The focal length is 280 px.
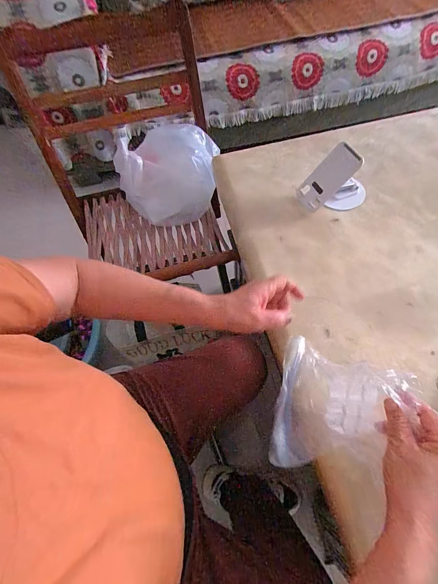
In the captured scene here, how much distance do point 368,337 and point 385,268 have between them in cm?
13.7

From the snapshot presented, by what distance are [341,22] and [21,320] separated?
1.954 metres

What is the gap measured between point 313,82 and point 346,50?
139mm

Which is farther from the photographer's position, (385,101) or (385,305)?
(385,101)

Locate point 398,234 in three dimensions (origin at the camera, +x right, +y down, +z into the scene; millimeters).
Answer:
(331, -106, 517)

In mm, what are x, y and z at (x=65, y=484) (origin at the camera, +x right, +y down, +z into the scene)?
(-123, 154, 225)

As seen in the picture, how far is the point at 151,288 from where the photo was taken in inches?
14.44

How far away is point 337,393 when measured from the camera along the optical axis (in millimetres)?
357

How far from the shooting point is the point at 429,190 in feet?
1.906

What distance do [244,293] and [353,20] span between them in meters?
1.851

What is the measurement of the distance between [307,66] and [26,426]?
1.353 m

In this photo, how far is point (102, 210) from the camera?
71.9 cm

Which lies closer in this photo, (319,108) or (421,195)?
(421,195)

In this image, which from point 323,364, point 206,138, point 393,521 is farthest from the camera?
point 206,138

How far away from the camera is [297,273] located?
0.487m

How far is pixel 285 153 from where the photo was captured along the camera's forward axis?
605 mm

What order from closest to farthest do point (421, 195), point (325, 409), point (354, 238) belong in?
point (325, 409) < point (354, 238) < point (421, 195)

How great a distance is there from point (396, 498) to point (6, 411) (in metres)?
0.335

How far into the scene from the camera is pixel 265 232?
1.774 feet

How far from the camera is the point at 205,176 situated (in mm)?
681

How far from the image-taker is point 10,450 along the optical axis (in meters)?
0.199

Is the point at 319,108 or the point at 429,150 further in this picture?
the point at 319,108

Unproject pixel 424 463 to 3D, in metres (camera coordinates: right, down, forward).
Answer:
(0.185, 0.154, 0.253)
